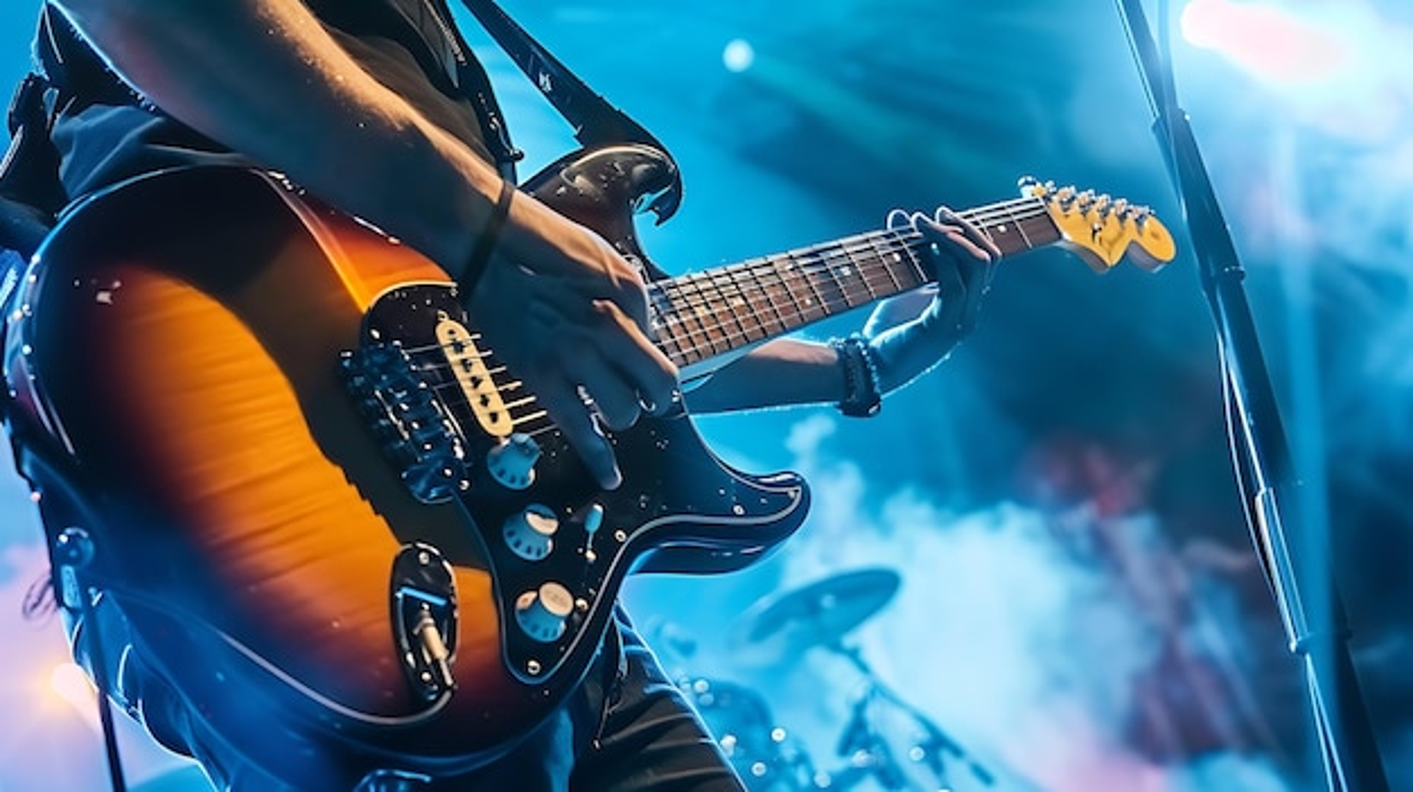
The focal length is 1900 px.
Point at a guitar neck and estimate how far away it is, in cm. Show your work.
Position in the image: (815, 283)
Edges: (657, 328), (1050, 220)
Size in the image = √((1050 − 657)² + (328 − 220)²) = 408 px
Actual size ≈ 34.8 cm
Depth = focal length × actual size ÷ size in the image = 1900 × 34.8 ÷ 408 = 162.1 cm
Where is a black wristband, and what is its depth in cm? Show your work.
Position in the image: (486, 242)
Edges: (463, 294), (511, 183)
Size in the image = √((511 − 463)² + (294 − 183)²) = 121 px
Actual size ≈ 7.7 cm
Depth = focal length × actual size ÷ size in the image = 1900 × 7.7 ÷ 121 = 120.9 cm
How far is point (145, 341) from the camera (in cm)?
118.8
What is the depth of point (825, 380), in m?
1.81
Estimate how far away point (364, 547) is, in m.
1.21
